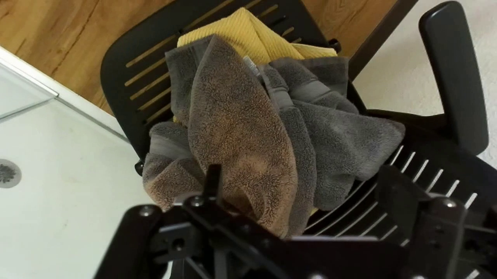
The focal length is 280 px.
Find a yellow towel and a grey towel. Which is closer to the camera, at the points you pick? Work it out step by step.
Yellow towel: pixel (242, 30), depth ≈ 49.1 cm
Grey towel: pixel (277, 87), depth ≈ 43.8 cm
Depths: 43.8 < 49.1
Closer to the camera: grey towel
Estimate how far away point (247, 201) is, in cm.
39.9
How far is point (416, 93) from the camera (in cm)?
76.6
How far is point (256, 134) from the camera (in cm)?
41.5
